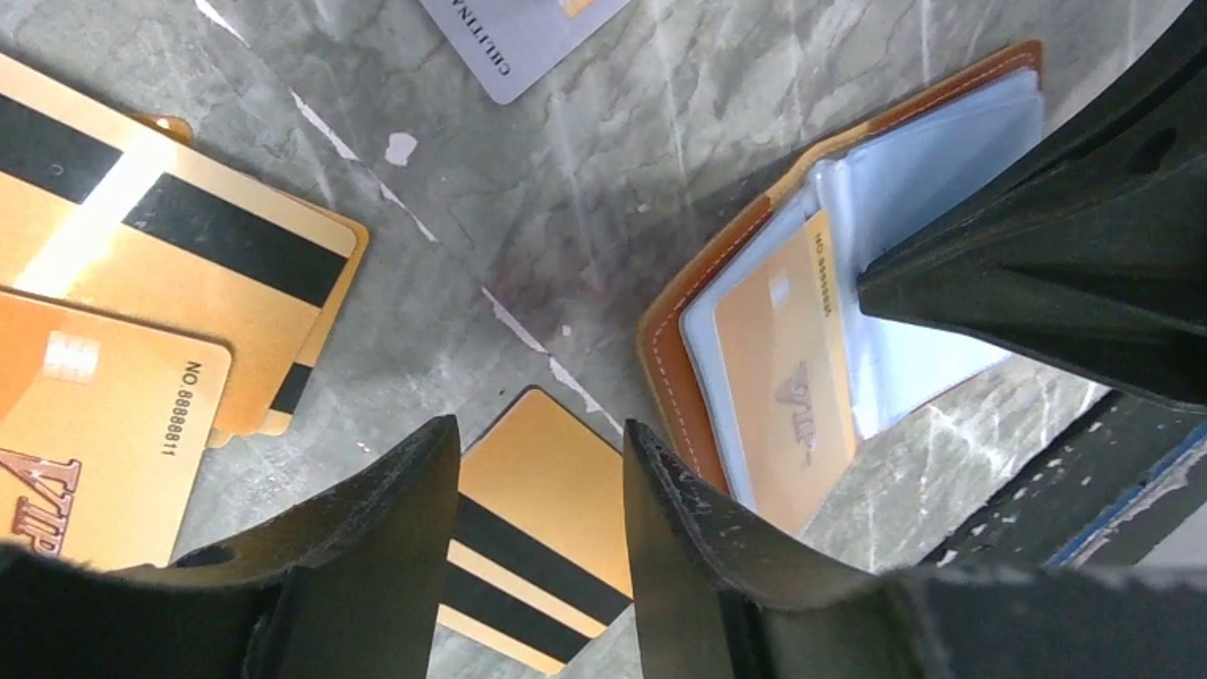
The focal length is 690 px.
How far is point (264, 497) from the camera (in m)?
0.168
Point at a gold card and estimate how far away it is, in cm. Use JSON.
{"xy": [64, 206], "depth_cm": 12.5}
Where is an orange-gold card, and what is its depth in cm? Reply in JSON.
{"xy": [59, 398], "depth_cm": 13.7}
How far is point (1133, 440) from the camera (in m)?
0.296
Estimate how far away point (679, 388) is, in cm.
16.8
